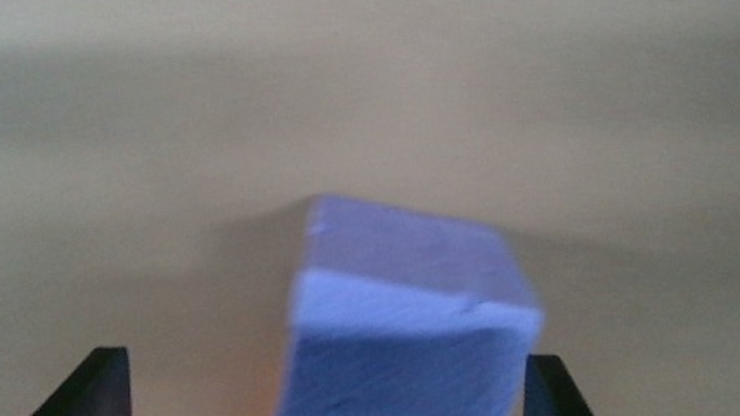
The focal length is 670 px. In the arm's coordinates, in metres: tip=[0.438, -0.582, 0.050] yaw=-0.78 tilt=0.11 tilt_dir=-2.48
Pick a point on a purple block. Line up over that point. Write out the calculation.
Purple block: at (408, 342)
Spot straight below the gripper: (329, 388)
Offset right in the image ≈ 0.019 m
Offset up in the image ≈ 0.013 m
Image right, in the arm's axes = (cos(yaw), sin(yaw)) = (cos(-0.78), sin(-0.78)) = (0.711, -0.703)
Image up, in the arm's axes = (-sin(yaw), cos(yaw)) = (0.703, 0.711)
Move = offset right * image right + offset up * image up = 0.019 * (0.711, -0.703) + 0.013 * (0.703, 0.711) = (0.023, -0.004) m
Target = tip + move = (0.438, -0.582) + (0.023, -0.004) = (0.461, -0.586) m
Distance to move = sqrt(0.023^2 + (-0.004)^2) = 0.023 m
Lined up before the move (within 0.02 m)? 0.023 >= 0.02, so no
